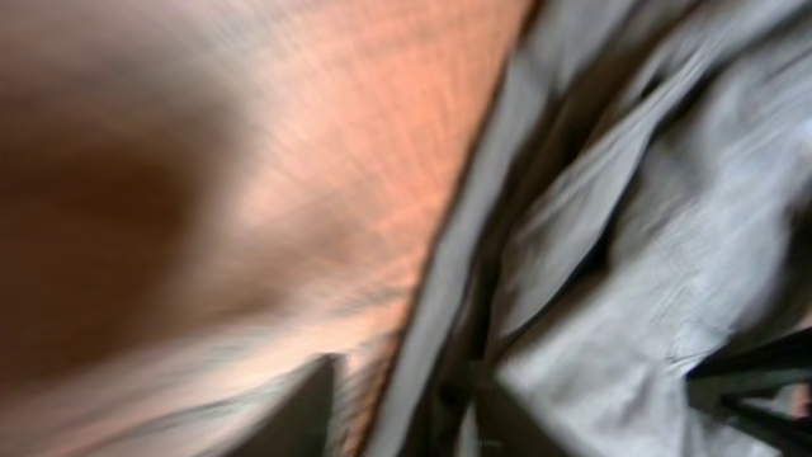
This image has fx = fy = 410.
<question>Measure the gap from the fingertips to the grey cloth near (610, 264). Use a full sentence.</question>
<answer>Distance from the claw tips to the grey cloth is estimated at 3.7 inches.</answer>
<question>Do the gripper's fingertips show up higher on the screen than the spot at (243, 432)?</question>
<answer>Yes.</answer>
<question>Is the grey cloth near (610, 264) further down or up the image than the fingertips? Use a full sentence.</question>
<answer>In the image, the grey cloth near (610, 264) appears further up.</answer>
